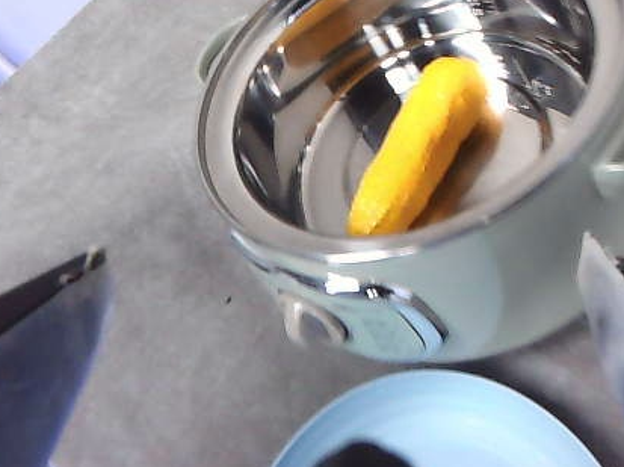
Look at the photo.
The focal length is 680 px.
Q: To spot the yellow corn at (441, 111) near the beginning of an edge-to-edge sweep of the photo, should the sweep begin at the right or left edge?
A: right
Q: Pulling the yellow corn at (441, 111) to centre it in the picture: is the trailing edge its right or left side?
A: right
Q: Which half of the photo could you skip when looking for the part of the plate at (476, 440), right or left?
A: left
